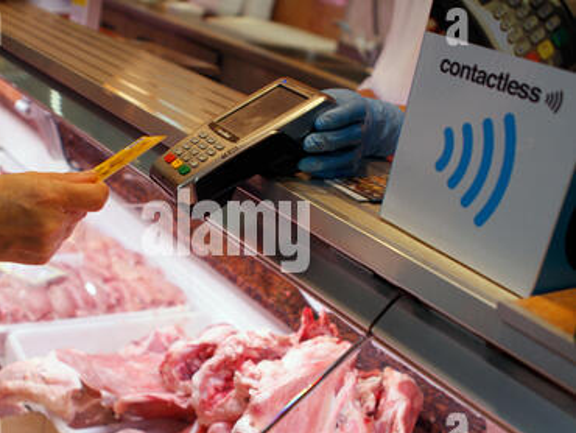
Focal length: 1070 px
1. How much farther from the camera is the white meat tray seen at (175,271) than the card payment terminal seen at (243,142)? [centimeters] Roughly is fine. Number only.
42
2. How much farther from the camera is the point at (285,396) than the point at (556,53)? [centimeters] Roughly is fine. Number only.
21
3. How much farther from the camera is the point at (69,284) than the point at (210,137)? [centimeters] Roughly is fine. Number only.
42
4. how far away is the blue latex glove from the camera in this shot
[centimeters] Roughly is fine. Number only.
97
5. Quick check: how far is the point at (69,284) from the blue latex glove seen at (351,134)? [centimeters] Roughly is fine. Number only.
55
